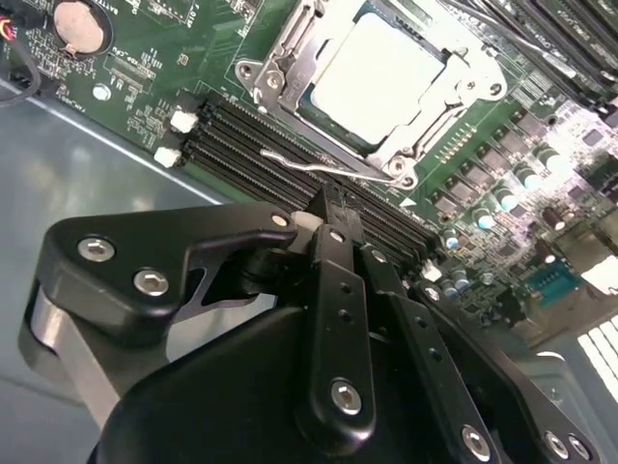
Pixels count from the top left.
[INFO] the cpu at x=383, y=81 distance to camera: 6.3 in
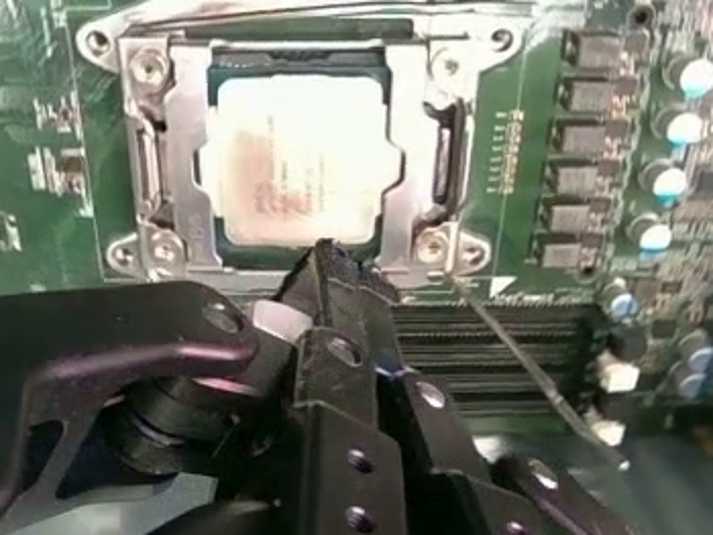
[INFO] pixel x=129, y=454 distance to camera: 4.1 in
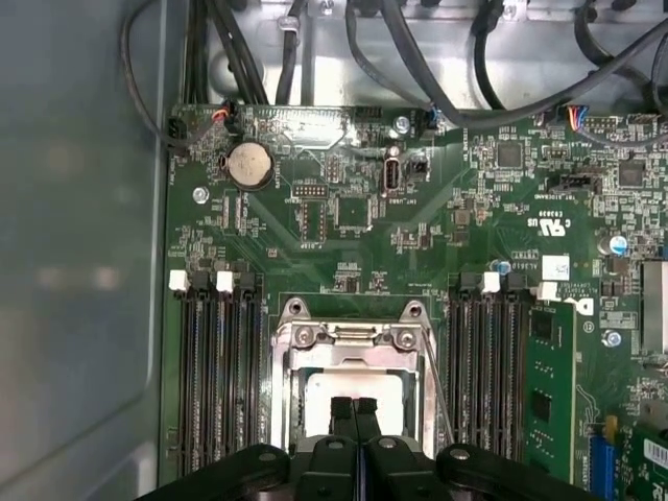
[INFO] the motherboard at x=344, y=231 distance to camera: 7.7 in
